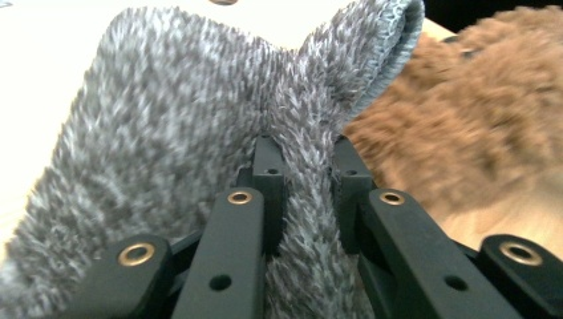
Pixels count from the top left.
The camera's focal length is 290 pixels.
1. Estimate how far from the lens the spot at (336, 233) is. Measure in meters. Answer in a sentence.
From the viewpoint of this photo, the spot at (336, 233) is 0.084 m away.
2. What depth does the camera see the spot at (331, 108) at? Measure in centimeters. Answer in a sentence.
The z-distance from the camera to the spot at (331, 108) is 10.0 cm.
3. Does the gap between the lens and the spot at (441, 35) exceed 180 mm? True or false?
true
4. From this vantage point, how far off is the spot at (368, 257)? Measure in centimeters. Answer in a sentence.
The spot at (368, 257) appears at a camera distance of 7.5 cm.
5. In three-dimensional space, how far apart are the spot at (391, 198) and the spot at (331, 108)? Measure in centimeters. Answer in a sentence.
The direct distance between the spot at (391, 198) and the spot at (331, 108) works out to 3.8 cm.
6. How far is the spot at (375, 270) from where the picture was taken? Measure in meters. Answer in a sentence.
The spot at (375, 270) appears at a camera distance of 0.071 m.
